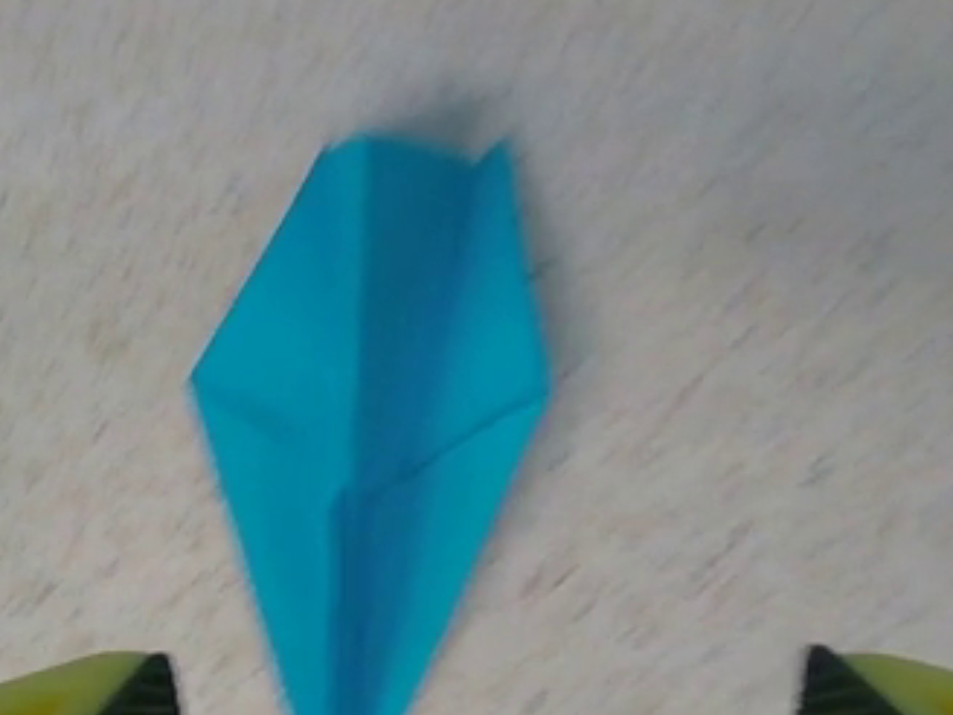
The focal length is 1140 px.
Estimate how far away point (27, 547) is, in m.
0.34
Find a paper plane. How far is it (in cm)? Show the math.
Pixel: (370, 379)
Edge pixels: (193, 394), (491, 525)
Size in the image = sqrt((491 - 193)^2 + (525 - 394)^2) = 326 px
Real size: about 9.4 cm
Depth = focal length * real size / size in the image = 1140 * 9.4 / 326 = 32.9 cm
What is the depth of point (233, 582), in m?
0.33
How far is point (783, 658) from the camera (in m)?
0.31
